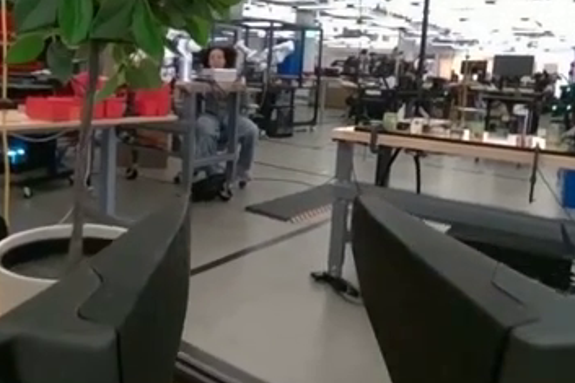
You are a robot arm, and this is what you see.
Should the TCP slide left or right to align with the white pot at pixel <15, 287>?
left
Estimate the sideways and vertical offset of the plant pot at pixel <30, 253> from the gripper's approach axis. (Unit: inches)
6.9in left, then 8.1in down
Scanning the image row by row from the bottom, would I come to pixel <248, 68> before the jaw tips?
no
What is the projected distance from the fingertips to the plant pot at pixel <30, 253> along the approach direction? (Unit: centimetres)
29.1cm
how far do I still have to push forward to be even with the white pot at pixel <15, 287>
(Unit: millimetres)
218mm
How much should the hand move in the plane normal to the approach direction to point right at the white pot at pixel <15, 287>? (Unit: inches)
6.2in left, then 7.3in down
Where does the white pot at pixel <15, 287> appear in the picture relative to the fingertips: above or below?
below
